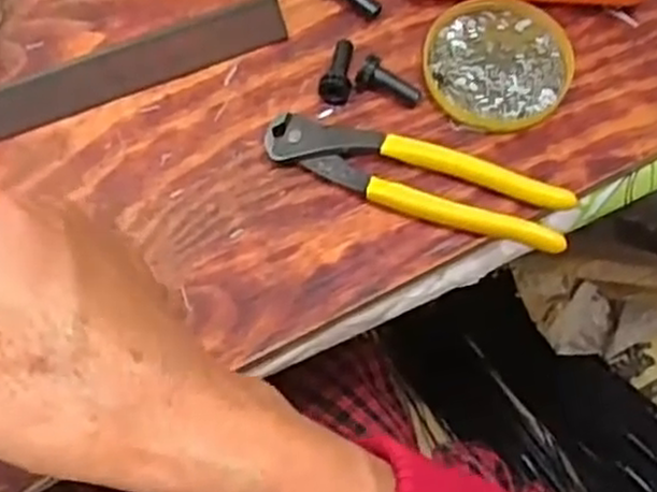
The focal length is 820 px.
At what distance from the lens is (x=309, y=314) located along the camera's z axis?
1.374ft

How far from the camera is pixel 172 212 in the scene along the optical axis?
446 mm

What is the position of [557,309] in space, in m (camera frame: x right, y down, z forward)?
(0.308, 0.086, 1.090)

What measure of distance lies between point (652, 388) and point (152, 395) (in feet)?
3.647

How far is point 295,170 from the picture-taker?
17.71 inches

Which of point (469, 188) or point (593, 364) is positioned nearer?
point (469, 188)

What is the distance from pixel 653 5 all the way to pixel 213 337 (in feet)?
1.082

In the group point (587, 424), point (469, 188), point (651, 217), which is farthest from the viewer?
point (651, 217)

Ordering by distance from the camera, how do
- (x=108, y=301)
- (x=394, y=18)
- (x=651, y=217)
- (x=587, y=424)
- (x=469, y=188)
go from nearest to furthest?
(x=108, y=301), (x=469, y=188), (x=394, y=18), (x=587, y=424), (x=651, y=217)

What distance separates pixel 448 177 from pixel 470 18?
107 millimetres

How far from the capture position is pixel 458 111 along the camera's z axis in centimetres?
46.4

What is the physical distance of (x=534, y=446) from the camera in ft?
3.701

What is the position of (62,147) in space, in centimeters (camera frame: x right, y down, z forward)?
(-14.5, -5.4, 46.2)

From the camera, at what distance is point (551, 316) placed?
1.103 meters

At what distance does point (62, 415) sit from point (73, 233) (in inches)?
2.09

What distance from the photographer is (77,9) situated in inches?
19.73

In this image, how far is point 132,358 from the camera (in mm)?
218

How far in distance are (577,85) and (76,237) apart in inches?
13.15

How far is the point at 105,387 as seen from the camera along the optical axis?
21.5 centimetres

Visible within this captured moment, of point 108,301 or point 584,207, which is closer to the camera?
point 108,301

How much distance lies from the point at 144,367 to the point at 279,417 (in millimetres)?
40

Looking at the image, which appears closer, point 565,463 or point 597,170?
point 597,170

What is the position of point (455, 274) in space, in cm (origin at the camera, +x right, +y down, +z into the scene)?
(7.0, 1.6, 45.3)
